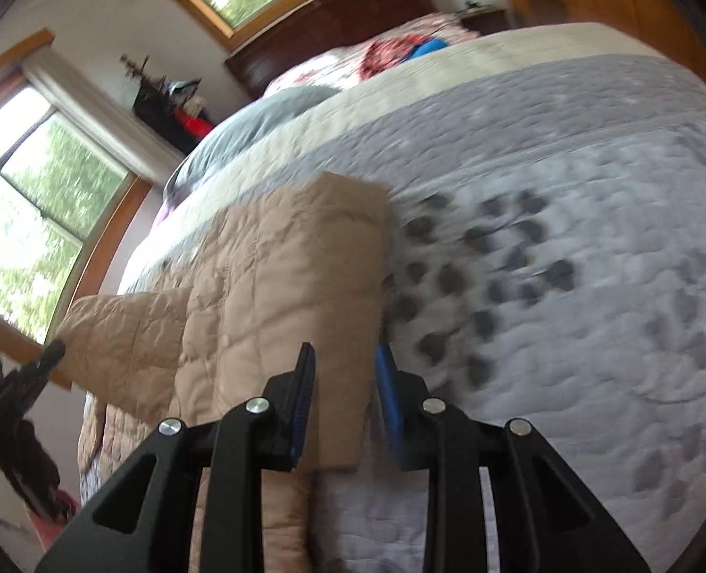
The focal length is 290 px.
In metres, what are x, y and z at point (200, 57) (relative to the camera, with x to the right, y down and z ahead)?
(-1.290, -1.959, 1.625)

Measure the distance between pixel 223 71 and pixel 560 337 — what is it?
9.098 feet

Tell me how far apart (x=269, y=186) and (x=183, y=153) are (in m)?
1.957

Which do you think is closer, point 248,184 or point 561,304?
point 561,304

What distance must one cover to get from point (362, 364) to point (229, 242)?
0.220 m

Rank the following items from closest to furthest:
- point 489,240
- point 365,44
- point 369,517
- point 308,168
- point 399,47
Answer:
point 369,517 < point 489,240 < point 308,168 < point 399,47 < point 365,44

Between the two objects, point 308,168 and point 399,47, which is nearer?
point 308,168

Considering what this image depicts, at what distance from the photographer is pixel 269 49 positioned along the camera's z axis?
1.662 metres

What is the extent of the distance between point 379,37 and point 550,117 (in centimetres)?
211.4

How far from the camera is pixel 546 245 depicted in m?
0.140

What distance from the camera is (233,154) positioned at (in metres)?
0.754

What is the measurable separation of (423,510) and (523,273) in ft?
0.450

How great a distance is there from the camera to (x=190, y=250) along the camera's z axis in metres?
0.376

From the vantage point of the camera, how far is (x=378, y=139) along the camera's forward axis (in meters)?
0.273

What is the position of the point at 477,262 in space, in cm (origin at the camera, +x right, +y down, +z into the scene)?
(7.4, -1.4, 16.0)

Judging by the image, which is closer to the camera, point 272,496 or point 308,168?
point 272,496

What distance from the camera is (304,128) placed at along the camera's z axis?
0.405 m

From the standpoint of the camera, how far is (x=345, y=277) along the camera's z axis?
0.559 ft

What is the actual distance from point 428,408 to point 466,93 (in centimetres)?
30.6

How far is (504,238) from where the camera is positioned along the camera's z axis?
0.157 metres

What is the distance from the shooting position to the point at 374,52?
1025 millimetres

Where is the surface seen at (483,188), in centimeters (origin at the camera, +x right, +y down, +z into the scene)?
(9.1, -6.7, 17.9)

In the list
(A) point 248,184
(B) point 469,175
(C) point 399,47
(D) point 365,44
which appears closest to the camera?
(B) point 469,175
